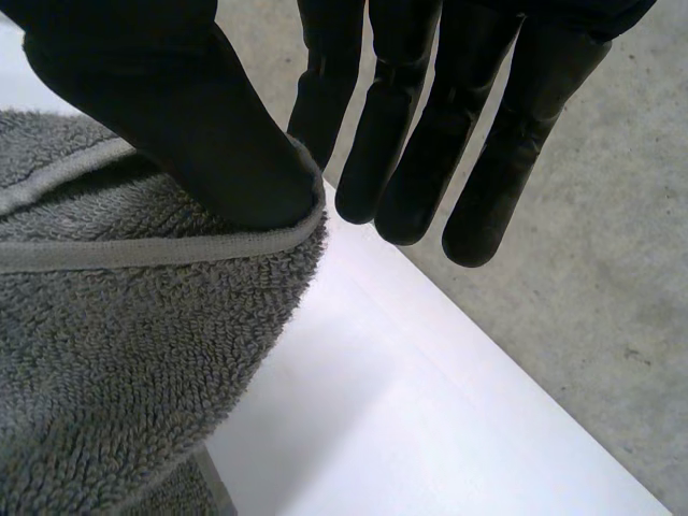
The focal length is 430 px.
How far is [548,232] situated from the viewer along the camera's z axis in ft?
1.690

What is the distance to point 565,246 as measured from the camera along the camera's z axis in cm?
50.8

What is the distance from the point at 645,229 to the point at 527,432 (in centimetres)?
26.0

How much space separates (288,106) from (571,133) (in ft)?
1.344

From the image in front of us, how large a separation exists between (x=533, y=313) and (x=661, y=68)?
0.988 ft

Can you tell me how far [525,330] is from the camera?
0.543m

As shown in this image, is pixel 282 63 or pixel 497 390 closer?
pixel 497 390

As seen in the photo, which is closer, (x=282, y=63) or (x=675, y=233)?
(x=675, y=233)

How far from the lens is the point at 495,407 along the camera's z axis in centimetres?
45.7

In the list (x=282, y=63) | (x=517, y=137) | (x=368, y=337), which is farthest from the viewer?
(x=282, y=63)

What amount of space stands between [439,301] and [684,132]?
12.69 inches

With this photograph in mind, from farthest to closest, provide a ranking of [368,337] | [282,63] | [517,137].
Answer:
[282,63] > [368,337] > [517,137]

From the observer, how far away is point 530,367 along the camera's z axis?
1.789 feet

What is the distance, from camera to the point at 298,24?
64.9 centimetres

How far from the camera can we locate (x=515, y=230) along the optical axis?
534 mm

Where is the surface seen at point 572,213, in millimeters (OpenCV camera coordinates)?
(276, -49, 500)

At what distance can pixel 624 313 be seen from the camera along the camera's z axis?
487 mm

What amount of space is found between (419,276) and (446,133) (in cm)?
46.4

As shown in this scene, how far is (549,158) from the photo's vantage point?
1.653 feet

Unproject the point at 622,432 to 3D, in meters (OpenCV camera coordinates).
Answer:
(0.340, 0.214, 0.504)

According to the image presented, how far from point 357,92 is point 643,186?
37.9 centimetres

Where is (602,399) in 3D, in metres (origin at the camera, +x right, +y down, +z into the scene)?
(0.319, 0.176, 0.510)
